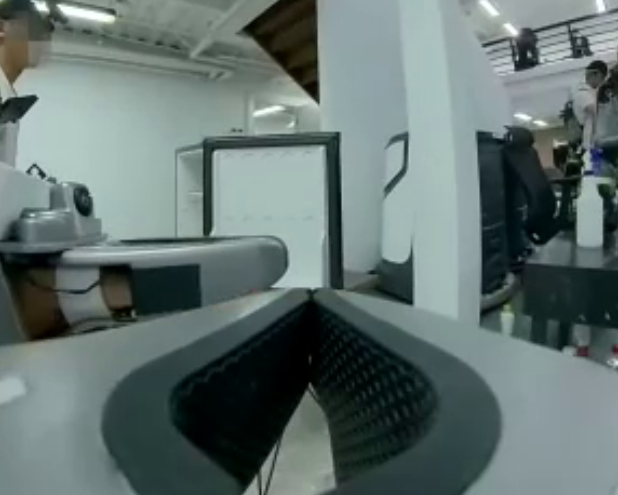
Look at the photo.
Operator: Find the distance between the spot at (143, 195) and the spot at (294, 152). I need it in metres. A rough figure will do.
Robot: 3.62 metres
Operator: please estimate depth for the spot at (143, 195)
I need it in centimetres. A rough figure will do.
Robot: 382 centimetres
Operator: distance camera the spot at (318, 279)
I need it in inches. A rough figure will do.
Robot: 34 inches
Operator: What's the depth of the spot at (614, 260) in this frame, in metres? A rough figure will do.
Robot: 0.65 metres
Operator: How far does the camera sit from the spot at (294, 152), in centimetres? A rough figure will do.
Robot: 82 centimetres
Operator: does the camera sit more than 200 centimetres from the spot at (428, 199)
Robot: nope
